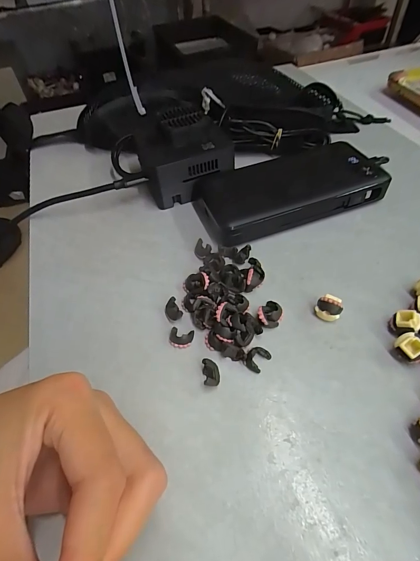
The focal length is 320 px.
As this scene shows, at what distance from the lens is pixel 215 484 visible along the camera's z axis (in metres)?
0.161

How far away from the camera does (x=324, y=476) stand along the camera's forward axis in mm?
161

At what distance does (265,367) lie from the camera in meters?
0.196

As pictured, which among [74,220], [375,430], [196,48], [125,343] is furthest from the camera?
[196,48]

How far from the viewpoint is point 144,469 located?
4.83 inches

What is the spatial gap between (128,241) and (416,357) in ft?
0.736

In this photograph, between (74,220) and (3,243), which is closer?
(74,220)

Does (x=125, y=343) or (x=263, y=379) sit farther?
(x=125, y=343)

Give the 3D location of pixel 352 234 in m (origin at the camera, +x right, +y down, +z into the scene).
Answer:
(0.119, -0.039, 0.268)

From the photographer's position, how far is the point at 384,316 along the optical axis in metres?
0.215

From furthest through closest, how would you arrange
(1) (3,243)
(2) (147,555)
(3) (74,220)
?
1. (1) (3,243)
2. (3) (74,220)
3. (2) (147,555)

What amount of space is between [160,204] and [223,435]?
0.202 meters

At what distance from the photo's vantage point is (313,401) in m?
0.184

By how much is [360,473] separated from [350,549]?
0.105ft

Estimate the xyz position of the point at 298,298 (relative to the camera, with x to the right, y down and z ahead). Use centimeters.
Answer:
(6.3, 1.3, 22.7)

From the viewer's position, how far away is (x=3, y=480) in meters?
0.116

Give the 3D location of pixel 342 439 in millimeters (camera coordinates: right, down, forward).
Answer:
(71, 85, 171)

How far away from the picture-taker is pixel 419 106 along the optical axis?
385 mm

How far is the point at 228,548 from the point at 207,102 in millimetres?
379

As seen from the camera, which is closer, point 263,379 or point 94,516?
point 94,516

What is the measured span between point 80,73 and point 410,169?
231.0 centimetres

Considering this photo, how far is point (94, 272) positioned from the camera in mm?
252

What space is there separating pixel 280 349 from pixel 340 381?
0.039m
